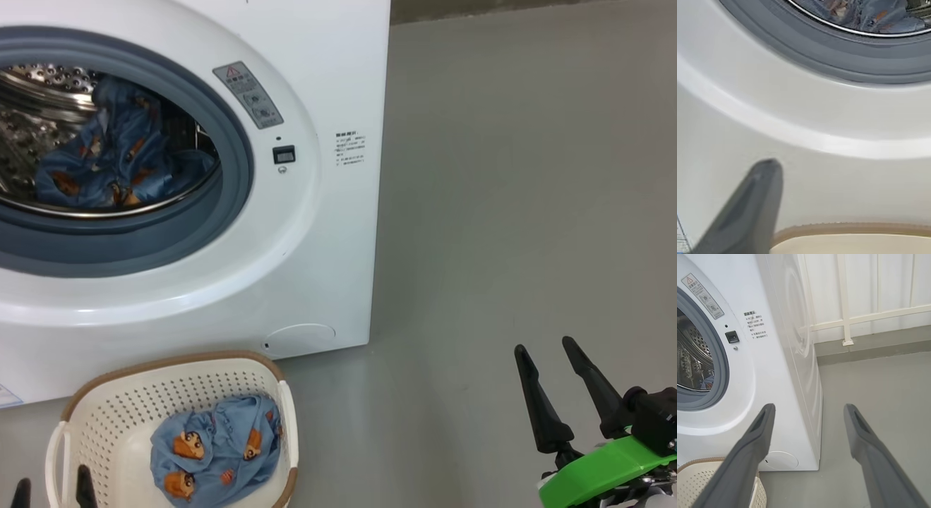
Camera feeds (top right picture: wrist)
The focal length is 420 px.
what depth is the surface at [922, 186] at
Answer in m. No need to be exact.
=> approx. 0.43 m
I wonder if the surface at [689, 214] is further away from the camera than the surface at [923, 87]. (Y/N)
=> Y
Would the surface at [711, 121] be more than 0.19 m from the camera in this shot? (Y/N)
=> Y
For the surface at [872, 4] and the surface at [812, 92], how much farther from the camera is the first? Answer in m. No need to be exact.
=> approx. 0.17 m
Give me the depth of the surface at [871, 199]. Answer in m. No need to be exact.
=> approx. 0.45 m
how far between the surface at [812, 92] and the surface at [871, 199]
Answer in m. No need to be exact.
=> approx. 0.14 m
